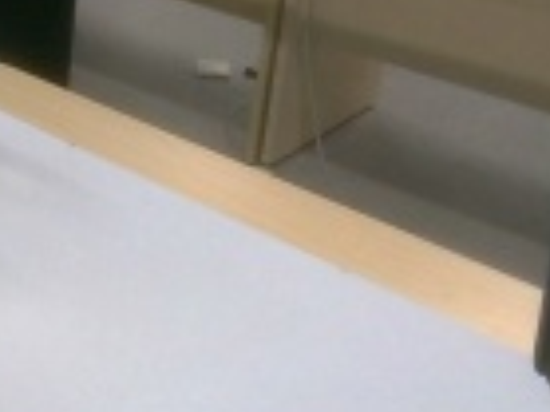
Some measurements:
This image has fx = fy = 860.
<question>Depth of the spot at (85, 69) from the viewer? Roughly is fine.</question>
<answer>8 feet</answer>
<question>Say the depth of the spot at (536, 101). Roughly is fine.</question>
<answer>6 feet</answer>
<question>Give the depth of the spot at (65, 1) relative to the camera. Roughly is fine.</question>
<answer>5 feet</answer>
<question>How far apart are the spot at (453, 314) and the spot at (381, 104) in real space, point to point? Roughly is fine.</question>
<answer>7 feet</answer>
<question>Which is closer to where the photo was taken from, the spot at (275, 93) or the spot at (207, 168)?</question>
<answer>the spot at (207, 168)</answer>
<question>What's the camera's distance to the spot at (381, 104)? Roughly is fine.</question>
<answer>8 feet</answer>
